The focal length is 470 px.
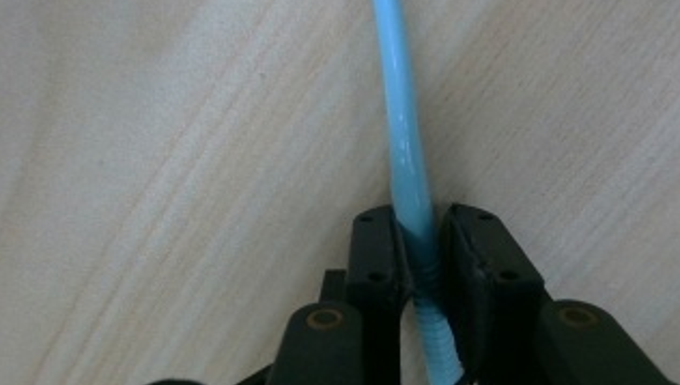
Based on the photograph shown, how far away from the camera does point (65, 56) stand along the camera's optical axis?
10.4 centimetres

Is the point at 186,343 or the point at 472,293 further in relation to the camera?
the point at 186,343

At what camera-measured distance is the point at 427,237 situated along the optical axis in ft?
0.286

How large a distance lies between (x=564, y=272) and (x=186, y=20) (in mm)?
101

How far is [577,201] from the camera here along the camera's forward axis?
102 mm

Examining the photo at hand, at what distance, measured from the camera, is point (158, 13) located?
10.0cm

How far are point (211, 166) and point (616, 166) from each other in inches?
3.56

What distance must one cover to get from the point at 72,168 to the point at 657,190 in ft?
0.433

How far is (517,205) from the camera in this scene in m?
0.103

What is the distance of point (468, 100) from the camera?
9.8 cm

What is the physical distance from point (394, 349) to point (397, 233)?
0.071 feet

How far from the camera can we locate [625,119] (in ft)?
0.315

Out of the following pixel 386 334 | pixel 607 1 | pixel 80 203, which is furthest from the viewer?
pixel 80 203

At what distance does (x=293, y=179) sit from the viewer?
4.20 inches

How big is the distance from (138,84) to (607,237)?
0.110 meters

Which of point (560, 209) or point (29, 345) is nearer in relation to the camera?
point (560, 209)

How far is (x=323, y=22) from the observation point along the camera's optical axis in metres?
0.097

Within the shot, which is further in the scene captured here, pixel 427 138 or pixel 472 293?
pixel 427 138

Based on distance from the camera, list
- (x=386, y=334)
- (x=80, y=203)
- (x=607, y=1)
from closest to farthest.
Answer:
(x=386, y=334), (x=607, y=1), (x=80, y=203)

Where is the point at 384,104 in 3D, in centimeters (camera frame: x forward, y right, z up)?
(10.0, 1.0, 1.9)

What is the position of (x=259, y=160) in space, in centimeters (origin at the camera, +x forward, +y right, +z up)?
(10.6, -1.8, 0.7)

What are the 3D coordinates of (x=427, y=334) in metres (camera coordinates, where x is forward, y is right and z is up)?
(0.091, 0.017, -0.028)

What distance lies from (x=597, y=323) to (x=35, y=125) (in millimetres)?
117
